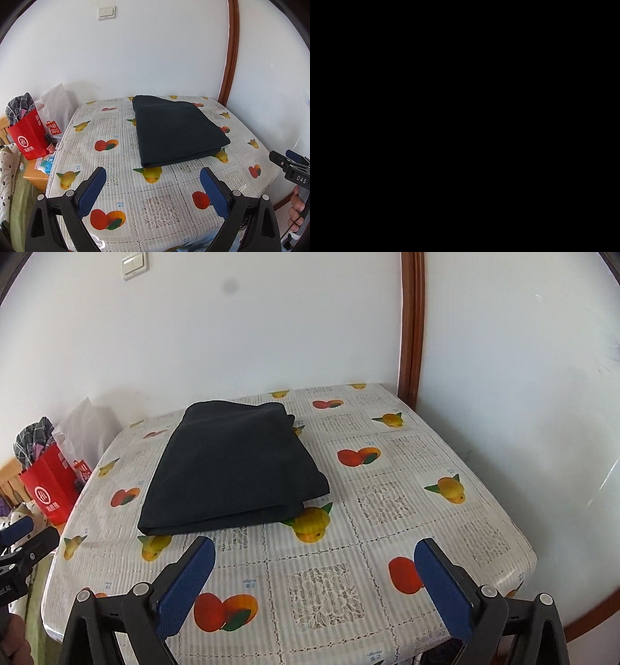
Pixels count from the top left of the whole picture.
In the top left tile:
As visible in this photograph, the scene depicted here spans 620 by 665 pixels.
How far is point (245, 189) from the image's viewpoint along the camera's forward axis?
0.256 metres

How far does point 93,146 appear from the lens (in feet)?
1.195

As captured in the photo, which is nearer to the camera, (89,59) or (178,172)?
(178,172)

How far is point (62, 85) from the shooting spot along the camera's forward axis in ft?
1.487

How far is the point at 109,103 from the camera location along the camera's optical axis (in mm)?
599

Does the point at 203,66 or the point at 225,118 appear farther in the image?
the point at 203,66

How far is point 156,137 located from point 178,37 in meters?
0.587

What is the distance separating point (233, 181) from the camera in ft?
0.925

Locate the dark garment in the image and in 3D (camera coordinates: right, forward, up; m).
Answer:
(178, 134), at (0.075, 0.348, 0.001)

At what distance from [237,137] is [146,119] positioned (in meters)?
0.406

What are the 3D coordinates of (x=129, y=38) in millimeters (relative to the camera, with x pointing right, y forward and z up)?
(-122, 456, 488)

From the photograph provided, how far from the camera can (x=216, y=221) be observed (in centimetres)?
19.8

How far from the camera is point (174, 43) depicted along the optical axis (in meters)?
0.516

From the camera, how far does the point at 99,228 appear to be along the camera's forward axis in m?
0.178

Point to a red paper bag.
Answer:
(29, 135)

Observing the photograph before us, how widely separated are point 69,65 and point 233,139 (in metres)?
0.886

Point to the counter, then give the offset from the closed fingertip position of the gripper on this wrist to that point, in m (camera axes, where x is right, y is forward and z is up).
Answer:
(159, 205), offset (0.014, 0.107, -0.128)

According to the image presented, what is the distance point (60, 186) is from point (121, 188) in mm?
184

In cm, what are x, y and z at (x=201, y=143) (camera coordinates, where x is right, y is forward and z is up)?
(14.5, 33.3, -2.7)

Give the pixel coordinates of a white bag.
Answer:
(54,112)

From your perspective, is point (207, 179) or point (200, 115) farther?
point (200, 115)
